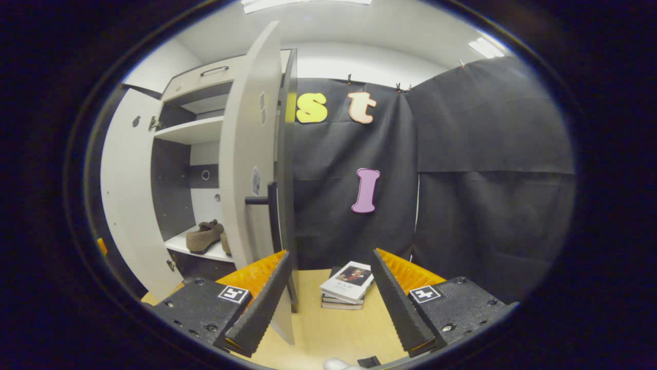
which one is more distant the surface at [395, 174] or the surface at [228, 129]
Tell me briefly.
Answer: Probably the surface at [395, 174].
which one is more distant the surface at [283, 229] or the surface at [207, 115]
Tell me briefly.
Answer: Probably the surface at [207, 115].
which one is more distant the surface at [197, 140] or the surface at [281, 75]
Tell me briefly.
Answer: Probably the surface at [197, 140].
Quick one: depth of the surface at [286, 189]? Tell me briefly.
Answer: About 45.0 centimetres from the camera.
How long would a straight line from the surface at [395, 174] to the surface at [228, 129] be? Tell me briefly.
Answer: Approximately 98.6 centimetres.
